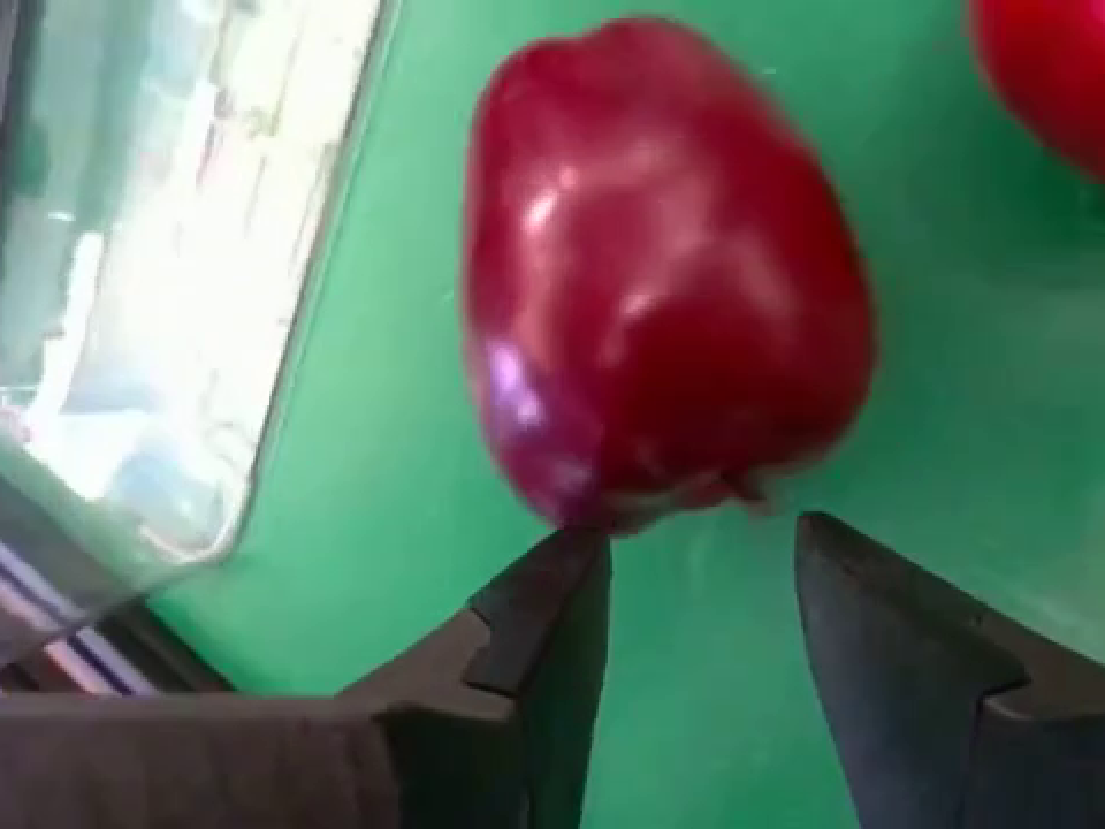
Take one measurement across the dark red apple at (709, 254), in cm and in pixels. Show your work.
Physical size: about 5.7 cm
Endpoints: (465, 306), (848, 225)
Apparent size = sqrt((848 - 465)^2 + (306 - 225)^2) = 391 px
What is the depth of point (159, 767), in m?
0.04
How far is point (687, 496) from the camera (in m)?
0.11
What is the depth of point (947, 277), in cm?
14.1
